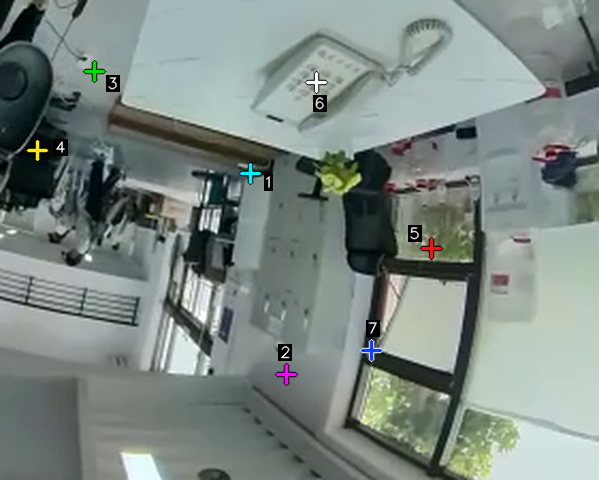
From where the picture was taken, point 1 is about 3.8 m away.
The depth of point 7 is 3.2 m.
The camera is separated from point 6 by 0.5 m.
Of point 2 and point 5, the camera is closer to point 5.
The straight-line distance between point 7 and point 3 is 3.4 m.
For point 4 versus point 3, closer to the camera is point 3.
